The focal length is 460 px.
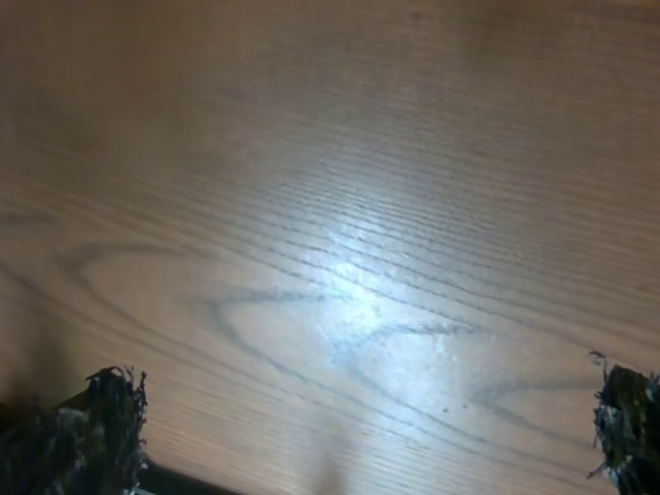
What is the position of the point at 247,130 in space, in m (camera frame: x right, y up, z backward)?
(-0.048, 0.069, -0.275)

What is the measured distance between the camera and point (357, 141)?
0.26 metres

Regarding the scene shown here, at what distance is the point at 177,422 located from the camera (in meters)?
0.37

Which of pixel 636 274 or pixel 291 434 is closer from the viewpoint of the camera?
pixel 636 274

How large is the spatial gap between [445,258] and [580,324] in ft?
0.28

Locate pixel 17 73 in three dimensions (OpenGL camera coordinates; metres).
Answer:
(-0.200, 0.112, -0.307)

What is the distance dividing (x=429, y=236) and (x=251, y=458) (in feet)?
0.75

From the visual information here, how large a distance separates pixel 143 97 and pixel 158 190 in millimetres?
57

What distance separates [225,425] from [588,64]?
1.098 ft

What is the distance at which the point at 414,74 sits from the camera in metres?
0.24

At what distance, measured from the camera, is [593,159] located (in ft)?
0.75

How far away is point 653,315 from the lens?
0.799 feet

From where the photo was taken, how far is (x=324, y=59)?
9.84 inches

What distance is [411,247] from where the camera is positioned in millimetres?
270

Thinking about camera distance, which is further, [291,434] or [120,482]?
[291,434]

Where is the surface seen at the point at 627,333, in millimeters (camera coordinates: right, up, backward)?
(169, -48, -250)

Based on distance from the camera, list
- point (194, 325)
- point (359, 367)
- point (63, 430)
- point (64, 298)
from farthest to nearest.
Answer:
point (64, 298) > point (194, 325) > point (359, 367) > point (63, 430)

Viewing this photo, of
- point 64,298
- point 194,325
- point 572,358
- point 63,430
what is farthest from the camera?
point 64,298

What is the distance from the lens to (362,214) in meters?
0.27

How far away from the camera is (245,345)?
32.7 cm

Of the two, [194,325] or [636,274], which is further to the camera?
[194,325]

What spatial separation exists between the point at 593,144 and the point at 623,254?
0.204 feet

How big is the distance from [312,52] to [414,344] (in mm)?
183
